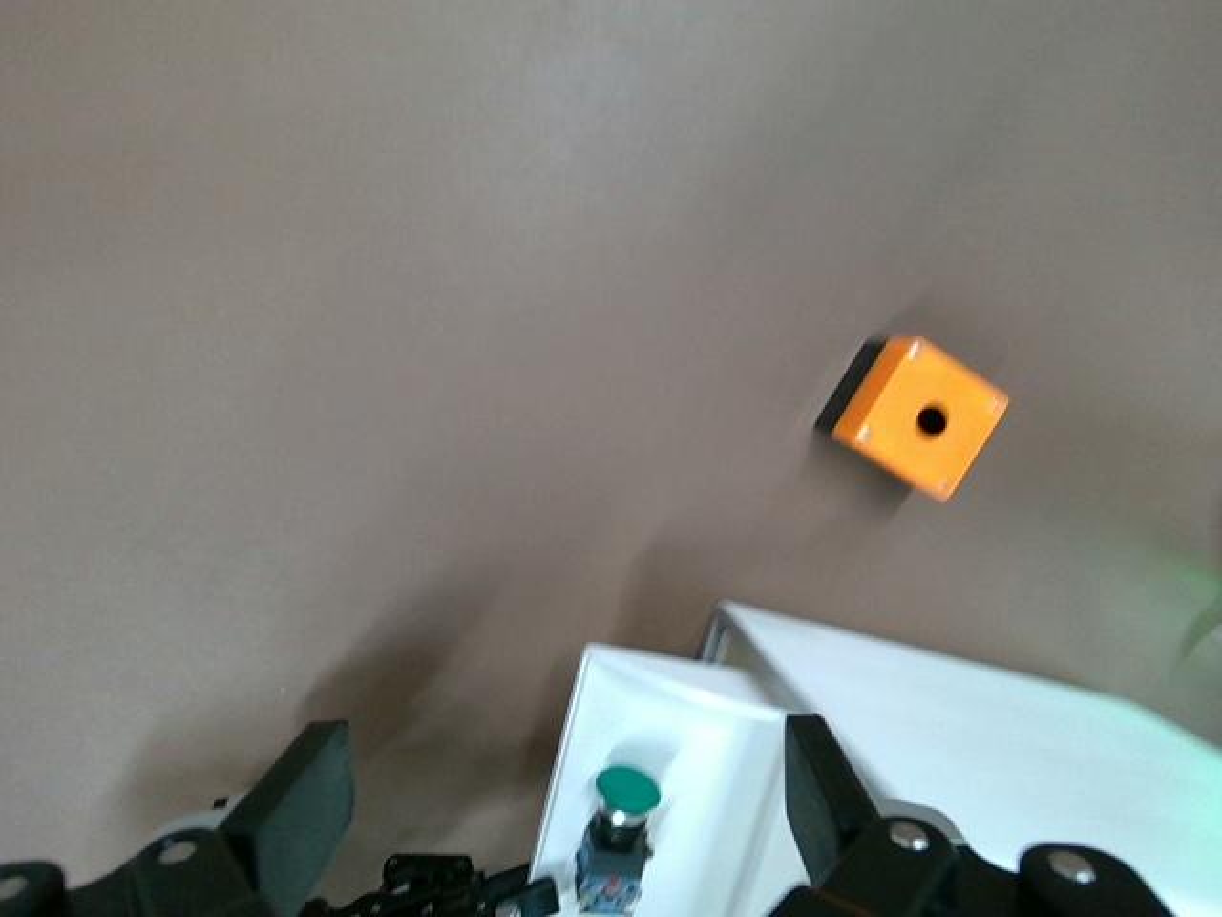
Q: Is the width of the orange box at pixel 909,409 shorter than 200 mm? Return a boolean.
A: true
Q: Which way along the image's horizontal axis does the orange box at pixel 909,409 need to go to meet the green-capped button? Reply with left or right.
A: left
Q: Relative to the photo, should the green-capped button be pushed down or up so it arrives at the orange box at pixel 909,409?
A: up
